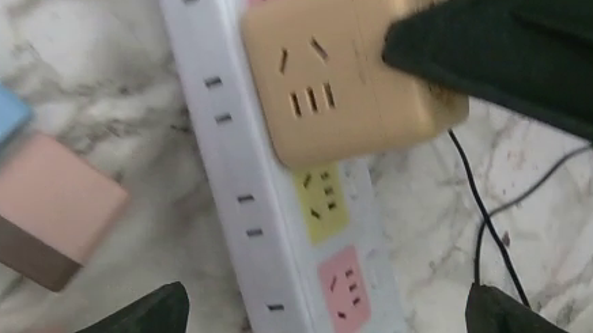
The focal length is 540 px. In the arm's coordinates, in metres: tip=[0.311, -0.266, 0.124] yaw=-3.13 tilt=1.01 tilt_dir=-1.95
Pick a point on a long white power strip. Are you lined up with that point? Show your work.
Long white power strip: pixel (309, 252)
Spot straight below the gripper: (261, 286)
Gap right in the picture ≈ 0.015 m
Gap up in the picture ≈ 0.013 m
Picture right, in the arm's axes = (cos(yaw), sin(yaw)) = (cos(-3.13), sin(-3.13)) = (-1.000, -0.012)
Picture up, in the arm's axes = (-sin(yaw), cos(yaw)) = (0.012, -1.000)
Move = gap right × picture right + gap up × picture up = 0.015 × (-1.000, -0.012) + 0.013 × (0.012, -1.000) = (-0.015, -0.013) m
Goal = tip + move = (0.311, -0.266) + (-0.015, -0.013) = (0.296, -0.279) m
Length of the move = √((-0.015)² + (-0.013)²) = 0.01985 m
Lined up (within 0.02 m)? 0.01985 < 0.02, so yes
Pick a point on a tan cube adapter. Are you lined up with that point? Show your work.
Tan cube adapter: pixel (336, 105)
Spot straight below the gripper: (261, 286)
Gap right in the picture ≈ 0.009 m
Gap up in the picture ≈ 0.059 m
Picture right, in the arm's axes = (cos(yaw), sin(yaw)) = (cos(-3.13), sin(-3.13)) = (-1.000, -0.012)
Picture up, in the arm's axes = (-sin(yaw), cos(yaw)) = (0.012, -1.000)
Move = gap right × picture right + gap up × picture up = 0.009 × (-1.000, -0.012) + 0.059 × (0.012, -1.000) = (-0.008, -0.059) m
Goal = tip + move = (0.311, -0.266) + (-0.008, -0.059) = (0.303, -0.325) m
Length of the move = √((-0.008)² + (-0.059)²) = 0.060 m
Lined up (within 0.02 m)? 0.060 ≥ 0.02, so no
